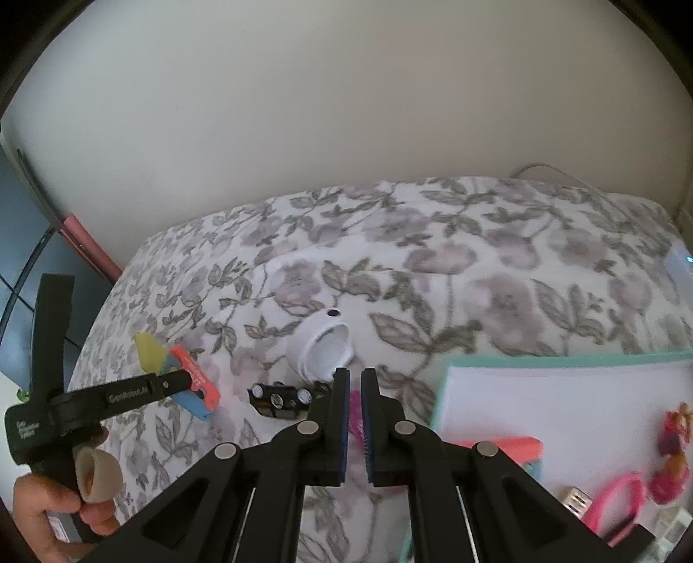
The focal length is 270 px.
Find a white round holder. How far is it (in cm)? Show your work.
Pixel: (321, 347)
Edges: (296, 371), (344, 322)
Size in the image = sqrt((344 - 296)^2 + (371 - 322)^2) = 69 px
Actual size ≈ 5.2 cm
Distance from the camera = focal length * actual size / size in the image = 270 * 5.2 / 69 = 20.3 cm
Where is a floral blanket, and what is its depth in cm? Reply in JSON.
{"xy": [434, 266], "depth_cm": 24.2}
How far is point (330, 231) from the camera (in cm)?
32.3
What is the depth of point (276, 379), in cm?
23.0
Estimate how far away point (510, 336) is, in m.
0.183
